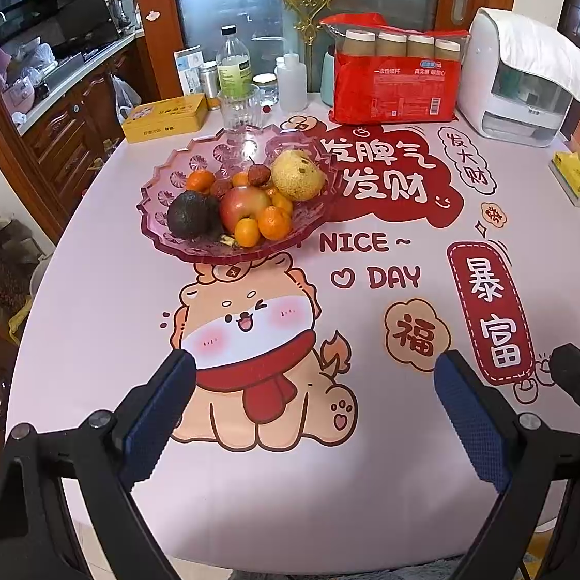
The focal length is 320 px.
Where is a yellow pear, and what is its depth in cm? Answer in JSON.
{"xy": [298, 175], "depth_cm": 37.2}
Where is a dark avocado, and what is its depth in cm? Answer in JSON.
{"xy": [191, 215], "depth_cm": 35.9}
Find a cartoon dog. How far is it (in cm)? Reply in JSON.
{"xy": [260, 355], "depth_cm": 33.7}
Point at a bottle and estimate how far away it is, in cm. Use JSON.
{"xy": [233, 65], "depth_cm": 55.4}
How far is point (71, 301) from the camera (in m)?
0.370
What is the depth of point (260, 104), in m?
0.644
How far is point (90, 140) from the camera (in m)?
1.286
